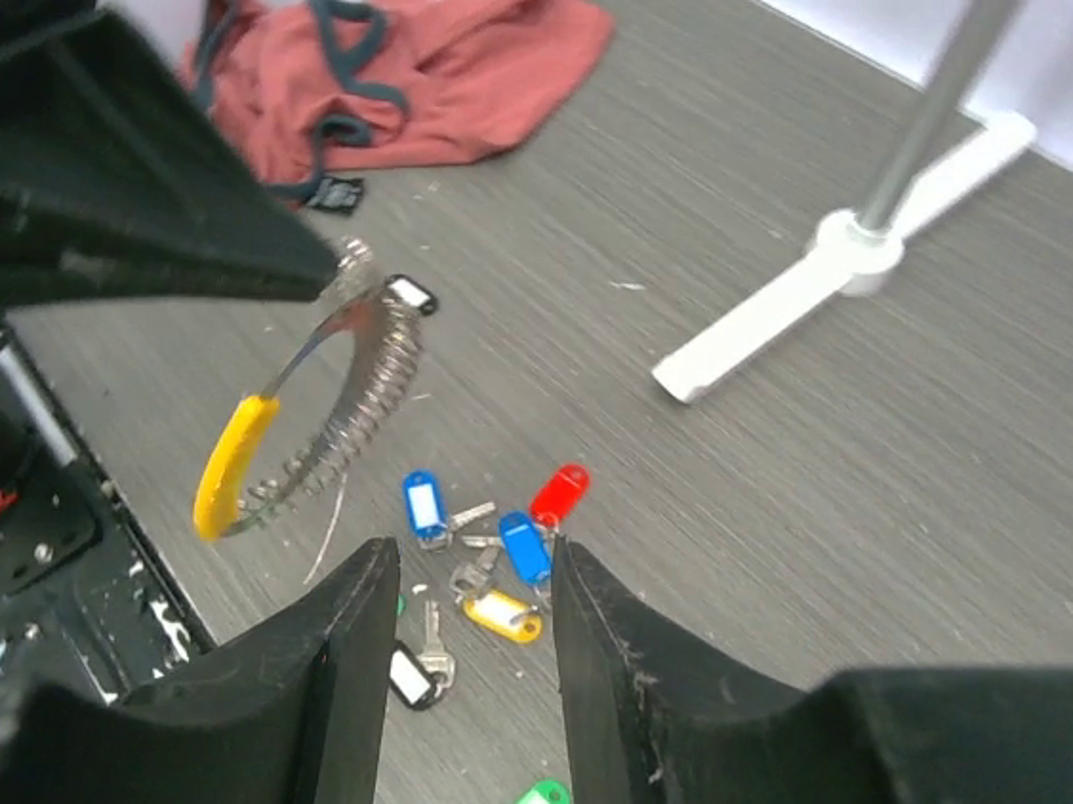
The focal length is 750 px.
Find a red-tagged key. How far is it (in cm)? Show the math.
Location: (563, 490)
Edge pixels: (537, 522), (584, 467)
Size in the image = √((584 − 537)² + (522 − 467)²) = 72 px
True size ≈ 4.8 cm
Depth = focal length × true size ÷ size in the image = 750 × 4.8 ÷ 72 = 50.0 cm
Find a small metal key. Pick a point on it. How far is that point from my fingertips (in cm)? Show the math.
Where the fingertips would meet: at (472, 555), depth ≈ 14.9 cm
Small metal key: at (475, 576), depth ≈ 45.0 cm
Forward = object depth − fingertip depth = 45.0 − 14.9 = 30.1 cm
Right of the fingertips ≈ -0.3 cm
Down from the fingertips ≈ 4.8 cm
Distance = √(forward² + right² + down²) = √(30.1² + (-0.3)² + 4.8²) = 30.5 cm
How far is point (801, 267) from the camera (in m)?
0.515
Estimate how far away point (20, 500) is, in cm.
49.5
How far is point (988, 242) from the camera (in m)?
0.541
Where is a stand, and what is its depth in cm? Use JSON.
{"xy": [856, 248], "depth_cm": 50.6}
